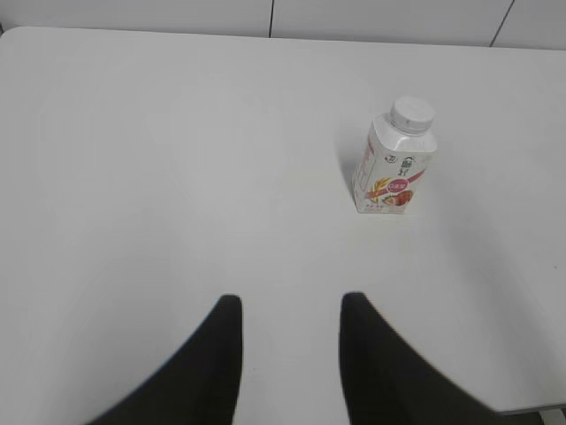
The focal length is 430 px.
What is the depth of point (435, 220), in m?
0.393
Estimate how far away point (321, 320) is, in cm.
31.4
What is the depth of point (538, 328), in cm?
32.7
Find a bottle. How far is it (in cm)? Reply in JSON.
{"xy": [395, 163], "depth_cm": 34.4}
